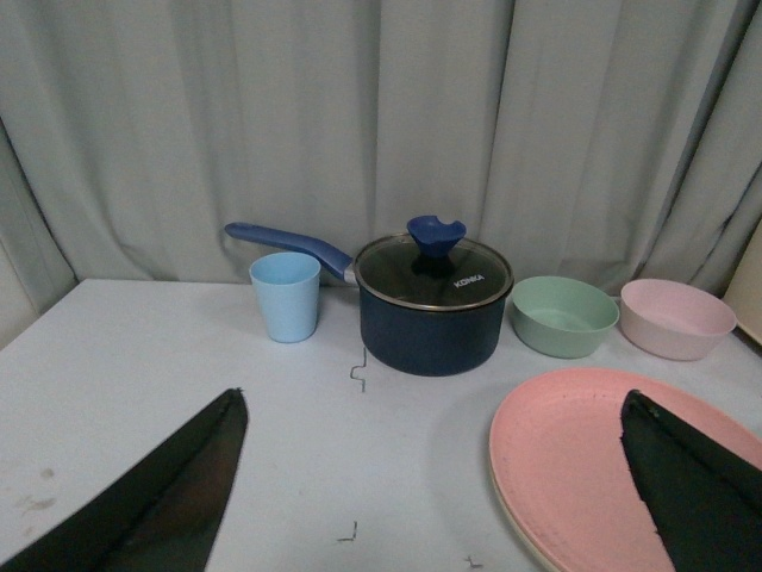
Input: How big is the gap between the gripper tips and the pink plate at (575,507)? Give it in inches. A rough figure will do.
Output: I'd put it at 13 inches.
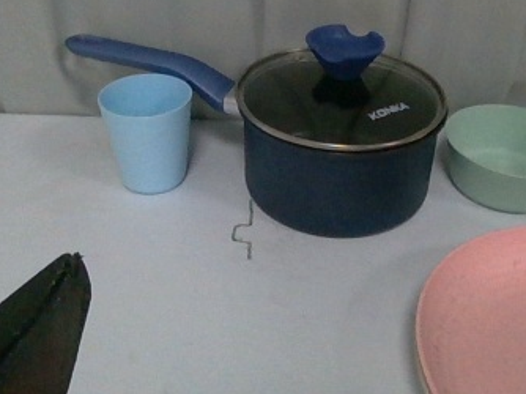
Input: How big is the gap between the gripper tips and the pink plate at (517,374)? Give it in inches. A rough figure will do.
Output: I'd put it at 13 inches.
